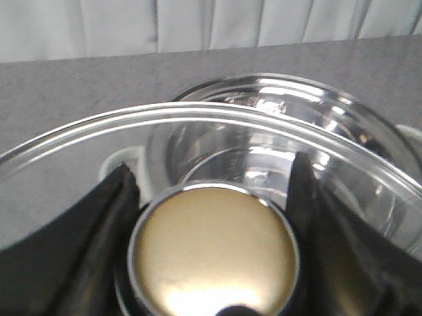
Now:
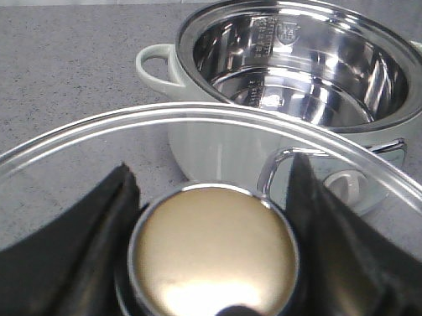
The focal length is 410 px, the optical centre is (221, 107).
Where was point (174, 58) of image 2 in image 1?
[142, 168]
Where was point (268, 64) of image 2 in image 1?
[249, 143]
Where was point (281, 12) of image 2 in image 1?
[263, 90]
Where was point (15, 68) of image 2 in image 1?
out of view
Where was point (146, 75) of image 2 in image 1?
hidden
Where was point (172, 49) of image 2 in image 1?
[142, 152]
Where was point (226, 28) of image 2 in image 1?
hidden
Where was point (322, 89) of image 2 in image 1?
hidden
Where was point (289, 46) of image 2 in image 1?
hidden
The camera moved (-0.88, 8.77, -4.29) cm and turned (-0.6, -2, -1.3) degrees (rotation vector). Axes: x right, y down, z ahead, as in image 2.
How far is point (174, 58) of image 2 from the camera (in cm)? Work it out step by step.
Match in image 1: (142, 168)
Lens distortion: small
Without the rotation = (142, 168) rotated by (0.6, 2, 1.3) degrees = (156, 162)
Parallax in y = 162 − 58 = 104 px
Pixels from centre = 162 − 107 = 55 px
Depth = (focal length × move down − pixels from centre × move ahead) / parallax = (410 × 8.77 − 55 × (-4.29)) / 104 = (3595.7 − (-235.95)) / 104 = 3831.65 / 104 = 36.8 cm
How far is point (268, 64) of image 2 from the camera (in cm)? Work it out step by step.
Match in image 1: (249, 143)
Lens distortion: small
Without the rotation = (249, 143) rotated by (0.6, 2, 1.3) degrees = (263, 140)
Parallax in y = 140 − 64 = 76 px
Pixels from centre = 140 − 107 = 33 px
Depth = (focal length × move down − pixels from centre × move ahead) / parallax = (410 × 8.77 − 33 × (-4.29)) / 76 = (3595.7 − (-141.57)) / 76 = 3737.27 / 76 = 49.2 cm
